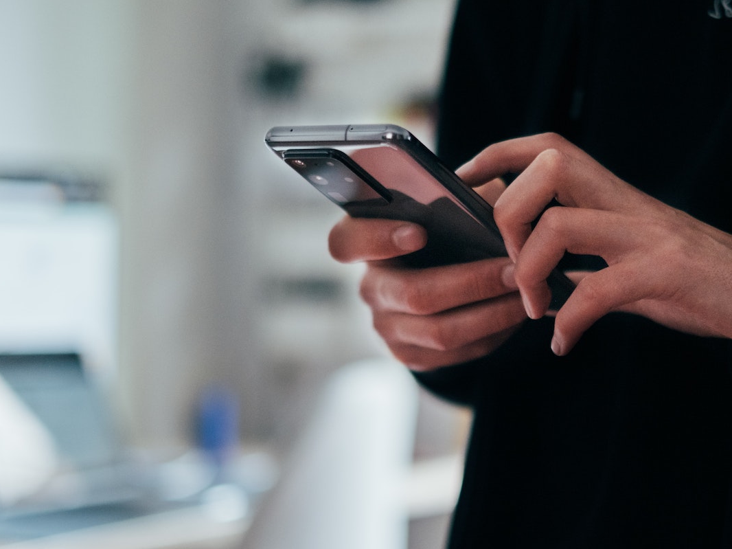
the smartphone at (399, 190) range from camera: 0.46 m.
